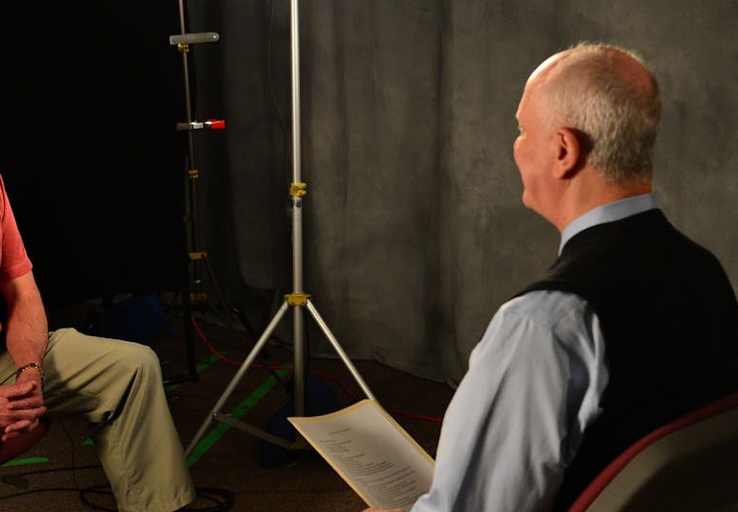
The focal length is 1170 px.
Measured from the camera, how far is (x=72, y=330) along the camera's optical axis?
2839mm

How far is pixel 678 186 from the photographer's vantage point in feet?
11.5

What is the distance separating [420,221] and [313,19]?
87 cm

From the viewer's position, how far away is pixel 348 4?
14.3 ft

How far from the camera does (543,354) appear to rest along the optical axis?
134cm

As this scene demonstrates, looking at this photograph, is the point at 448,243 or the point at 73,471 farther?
the point at 448,243

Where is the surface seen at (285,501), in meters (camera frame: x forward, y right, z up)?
(3.25, -0.23, -0.69)

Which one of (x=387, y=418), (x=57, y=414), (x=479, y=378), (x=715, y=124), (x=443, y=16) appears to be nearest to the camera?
(x=479, y=378)

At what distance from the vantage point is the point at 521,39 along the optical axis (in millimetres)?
3820

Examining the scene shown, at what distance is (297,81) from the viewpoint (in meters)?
3.22

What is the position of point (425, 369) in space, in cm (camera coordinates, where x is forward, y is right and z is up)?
(438, 21, -43)

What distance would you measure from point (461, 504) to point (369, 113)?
310cm

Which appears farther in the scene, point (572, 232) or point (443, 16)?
point (443, 16)

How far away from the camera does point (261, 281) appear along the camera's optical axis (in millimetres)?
5030

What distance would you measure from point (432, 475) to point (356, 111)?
2.83 metres

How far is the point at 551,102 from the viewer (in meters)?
1.52

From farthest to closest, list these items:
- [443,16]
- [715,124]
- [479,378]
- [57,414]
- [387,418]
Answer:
[443,16] → [715,124] → [57,414] → [387,418] → [479,378]

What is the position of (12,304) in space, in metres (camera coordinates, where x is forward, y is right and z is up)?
(2.81, -0.87, -0.12)

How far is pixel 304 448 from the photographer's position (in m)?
3.56

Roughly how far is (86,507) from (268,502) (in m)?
0.51

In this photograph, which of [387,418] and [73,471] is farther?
[73,471]

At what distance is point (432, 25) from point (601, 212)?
108 inches

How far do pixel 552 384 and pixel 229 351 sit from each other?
138 inches
